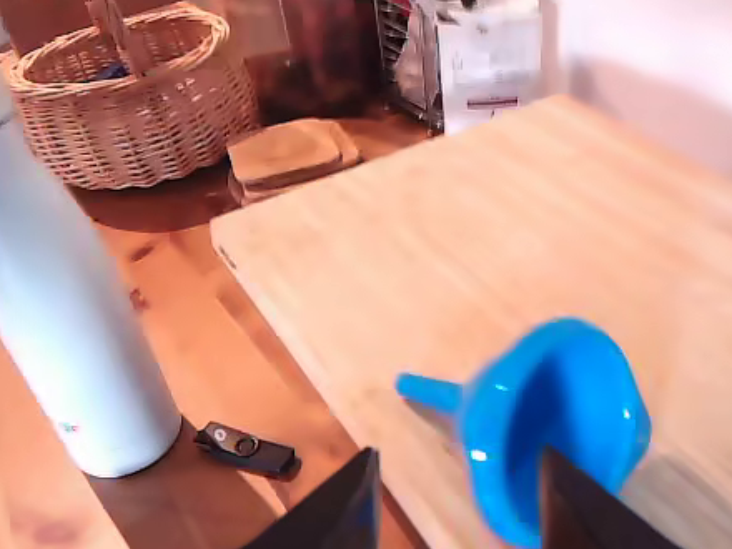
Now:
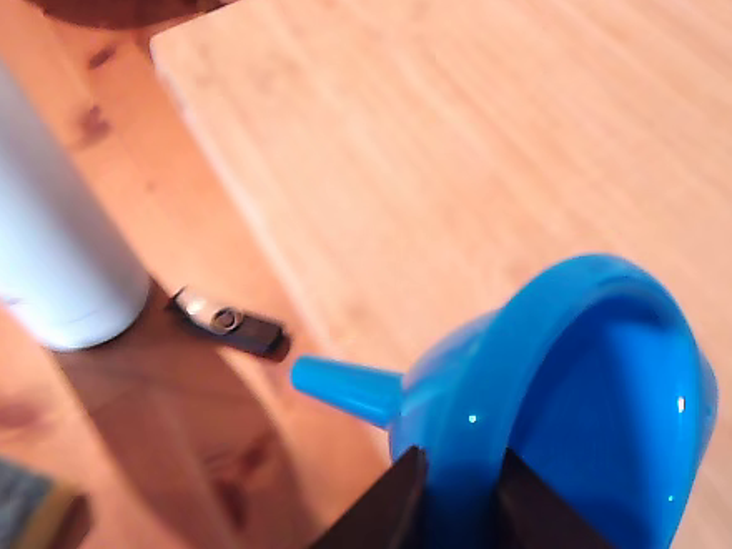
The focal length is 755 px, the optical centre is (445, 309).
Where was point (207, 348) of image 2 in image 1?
[227, 473]
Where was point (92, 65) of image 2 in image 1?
[133, 259]
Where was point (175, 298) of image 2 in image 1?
[203, 430]
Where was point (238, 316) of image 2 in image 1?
[257, 442]
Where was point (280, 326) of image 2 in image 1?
[292, 449]
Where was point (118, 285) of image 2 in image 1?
[157, 419]
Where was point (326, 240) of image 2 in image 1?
[346, 345]
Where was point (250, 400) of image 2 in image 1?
[265, 511]
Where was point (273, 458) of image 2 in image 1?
out of view
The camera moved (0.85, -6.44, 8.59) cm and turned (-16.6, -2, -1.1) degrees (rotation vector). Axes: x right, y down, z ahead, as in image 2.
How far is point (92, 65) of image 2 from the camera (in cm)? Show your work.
In image 1: (133, 259)
Lens distortion: small
Without the rotation = (133, 259) rotated by (16.6, 2, 1.1) degrees = (148, 25)
Disparity in x = 148 - 92 = 56 px
Pixels from centre = 148 - 445 = -297 px
Depth = (focal length × move right - pixels from centre × move ahead) / disparity = (755 × 0.85 - (-297) × 8.59) / 56 = (641.75 - (-2551.23)) / 56 = 3192.98 / 56 = 57.0 cm
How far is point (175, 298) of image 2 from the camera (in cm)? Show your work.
In image 1: (203, 430)
Lens distortion: small
Without the rotation = (203, 430) rotated by (16.6, 2, 1.1) degrees = (232, 205)
Disparity in y = 205 - 298 = -93 px
Pixels from centre = 205 - 309 = -104 px
Depth = (focal length × move down - pixels from centre × move ahead) / disparity = (755 × (-6.44) - (-104) × 8.59) / (-93) = (-4862.2 - (-893.36)) / (-93) = -3968.84 / (-93) = 42.7 cm
